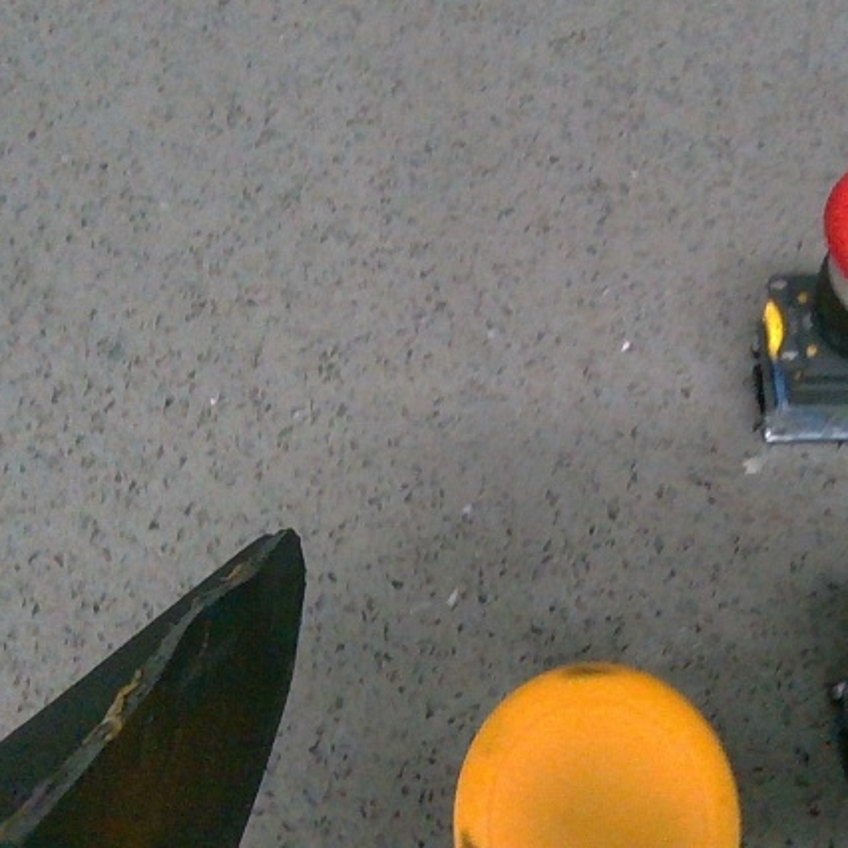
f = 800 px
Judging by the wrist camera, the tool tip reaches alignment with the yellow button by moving down.
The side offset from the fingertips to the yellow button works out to 0.2 cm to the left.
